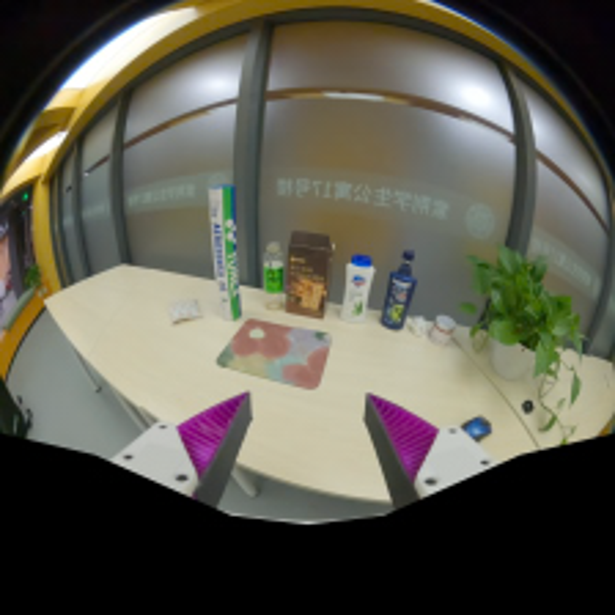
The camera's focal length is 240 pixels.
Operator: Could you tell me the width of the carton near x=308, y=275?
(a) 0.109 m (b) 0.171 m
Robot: (a)
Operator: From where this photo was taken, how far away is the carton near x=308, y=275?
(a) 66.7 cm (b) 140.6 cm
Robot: (a)
